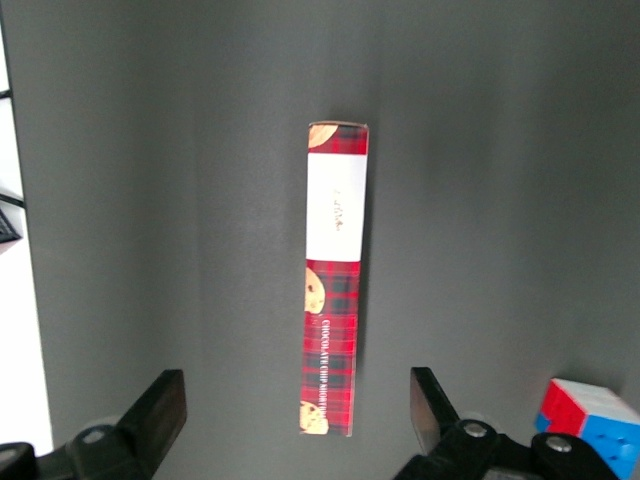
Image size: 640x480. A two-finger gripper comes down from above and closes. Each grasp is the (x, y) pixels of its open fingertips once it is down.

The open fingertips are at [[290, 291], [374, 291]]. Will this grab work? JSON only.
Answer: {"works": true}

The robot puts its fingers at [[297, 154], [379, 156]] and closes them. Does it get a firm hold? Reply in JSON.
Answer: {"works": false, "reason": "off_balance"}

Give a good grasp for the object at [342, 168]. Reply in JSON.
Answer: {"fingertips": [[294, 279], [370, 282]]}

